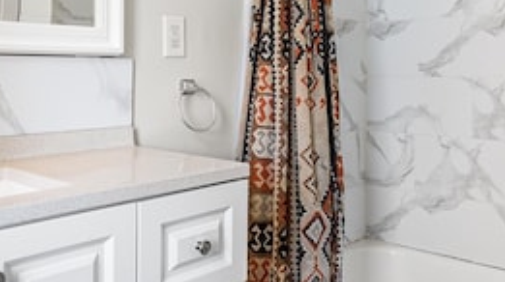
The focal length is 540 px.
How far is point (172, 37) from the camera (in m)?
1.743
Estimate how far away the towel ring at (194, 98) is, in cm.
177.3
